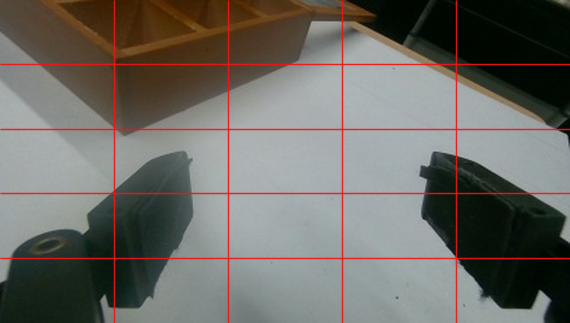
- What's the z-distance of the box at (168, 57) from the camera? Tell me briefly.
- About 17.2 cm.
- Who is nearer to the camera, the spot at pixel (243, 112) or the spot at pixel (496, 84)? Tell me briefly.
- The spot at pixel (243, 112) is nearer the lens.
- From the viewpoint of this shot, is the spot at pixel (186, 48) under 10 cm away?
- no
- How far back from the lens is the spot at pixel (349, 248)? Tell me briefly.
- Its depth is about 16.9 cm.
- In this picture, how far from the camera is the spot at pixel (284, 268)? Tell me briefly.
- That's 15.1 cm.
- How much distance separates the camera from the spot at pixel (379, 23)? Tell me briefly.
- Its depth is about 155.6 cm.
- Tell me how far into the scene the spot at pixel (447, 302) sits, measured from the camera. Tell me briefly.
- Maybe 16.2 cm.
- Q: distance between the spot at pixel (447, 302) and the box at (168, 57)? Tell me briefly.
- I get 20.1 cm.
